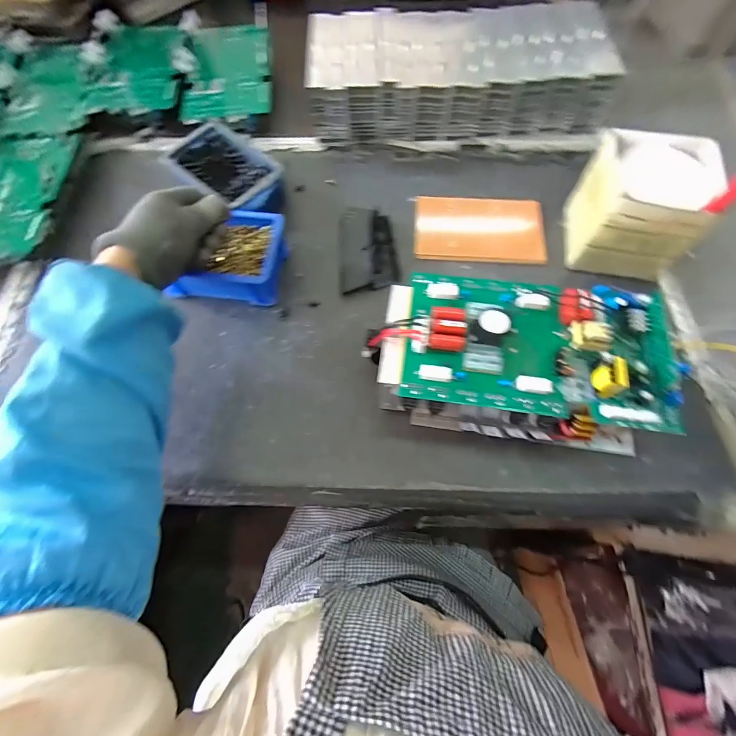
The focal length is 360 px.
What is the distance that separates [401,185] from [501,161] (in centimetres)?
16.0

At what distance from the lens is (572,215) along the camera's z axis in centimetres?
48.6

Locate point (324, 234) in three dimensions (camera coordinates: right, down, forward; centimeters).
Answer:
(-5.8, -18.0, 48.7)

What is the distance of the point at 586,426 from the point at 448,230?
291 mm

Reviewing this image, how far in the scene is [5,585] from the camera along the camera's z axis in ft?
0.605

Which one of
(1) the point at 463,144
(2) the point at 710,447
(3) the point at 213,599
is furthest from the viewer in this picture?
(3) the point at 213,599

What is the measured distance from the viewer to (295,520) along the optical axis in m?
0.513

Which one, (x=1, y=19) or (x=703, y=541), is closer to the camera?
(x=703, y=541)

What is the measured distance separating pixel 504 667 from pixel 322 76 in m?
0.678

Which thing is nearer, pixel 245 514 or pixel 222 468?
pixel 222 468

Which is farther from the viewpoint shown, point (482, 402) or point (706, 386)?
point (706, 386)

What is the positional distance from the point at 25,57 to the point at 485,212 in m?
0.827

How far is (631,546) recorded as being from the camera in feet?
2.251

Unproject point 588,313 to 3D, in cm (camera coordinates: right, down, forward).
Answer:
(18.9, -4.7, 31.1)

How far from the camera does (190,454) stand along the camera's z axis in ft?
1.247

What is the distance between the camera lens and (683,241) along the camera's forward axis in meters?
0.400

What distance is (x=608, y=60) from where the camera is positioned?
519 mm

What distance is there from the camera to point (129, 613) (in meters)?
0.229

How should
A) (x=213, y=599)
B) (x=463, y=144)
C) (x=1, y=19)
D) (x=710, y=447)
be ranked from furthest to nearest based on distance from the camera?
(x=213, y=599) > (x=1, y=19) > (x=463, y=144) > (x=710, y=447)

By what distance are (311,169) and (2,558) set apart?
54.0 cm

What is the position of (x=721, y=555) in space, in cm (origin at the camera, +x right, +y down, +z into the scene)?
(49.6, 26.3, 50.9)

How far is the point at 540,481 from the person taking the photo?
361 mm

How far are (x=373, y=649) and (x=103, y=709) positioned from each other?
13.9 cm
